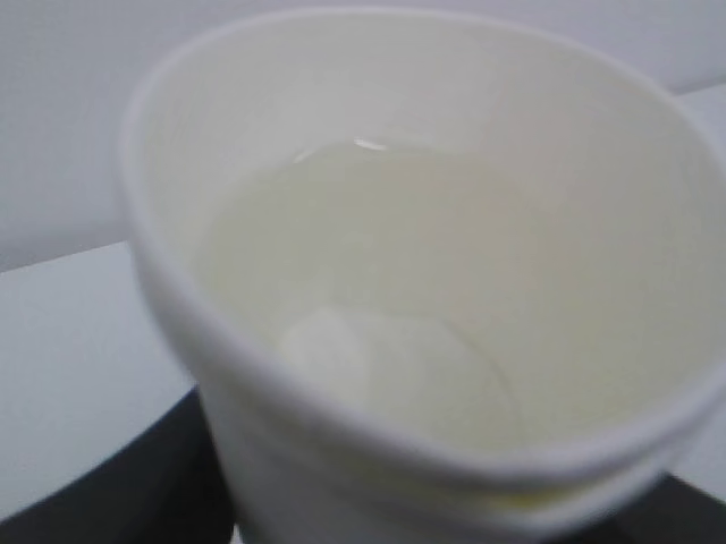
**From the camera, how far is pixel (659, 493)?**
71 mm

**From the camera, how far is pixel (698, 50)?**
536 mm

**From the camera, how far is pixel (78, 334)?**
266 mm

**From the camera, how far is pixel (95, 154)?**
299 mm

